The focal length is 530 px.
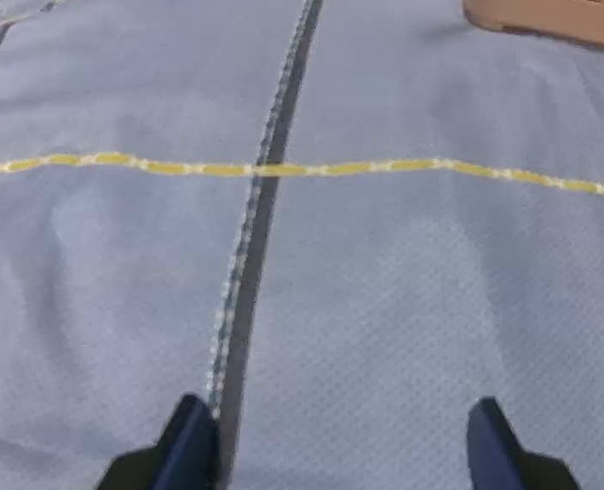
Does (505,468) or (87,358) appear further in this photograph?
(87,358)

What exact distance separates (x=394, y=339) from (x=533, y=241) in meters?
0.057

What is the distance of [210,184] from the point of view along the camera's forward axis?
0.549ft

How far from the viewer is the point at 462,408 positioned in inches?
4.70

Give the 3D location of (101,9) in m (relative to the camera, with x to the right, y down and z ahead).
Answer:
(-0.111, -0.130, 0.254)

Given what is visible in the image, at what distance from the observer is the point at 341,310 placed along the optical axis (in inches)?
5.40

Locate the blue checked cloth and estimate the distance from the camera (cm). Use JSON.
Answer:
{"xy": [372, 276], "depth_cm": 14.4}

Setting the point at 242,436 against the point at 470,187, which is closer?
the point at 242,436

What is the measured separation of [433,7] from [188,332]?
0.207 meters

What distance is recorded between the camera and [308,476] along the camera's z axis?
11.1cm

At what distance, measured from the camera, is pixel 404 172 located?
16.8 cm

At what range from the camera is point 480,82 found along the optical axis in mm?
201

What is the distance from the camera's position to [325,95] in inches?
7.64

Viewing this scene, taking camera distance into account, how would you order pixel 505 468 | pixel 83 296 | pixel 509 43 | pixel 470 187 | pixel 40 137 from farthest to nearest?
pixel 509 43 → pixel 40 137 → pixel 470 187 → pixel 83 296 → pixel 505 468

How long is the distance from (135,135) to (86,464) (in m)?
0.118

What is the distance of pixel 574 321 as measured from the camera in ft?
0.434

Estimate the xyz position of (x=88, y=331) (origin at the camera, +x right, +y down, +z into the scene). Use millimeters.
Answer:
(-59, 23, 135)

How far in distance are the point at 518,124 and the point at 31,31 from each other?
24.9 centimetres
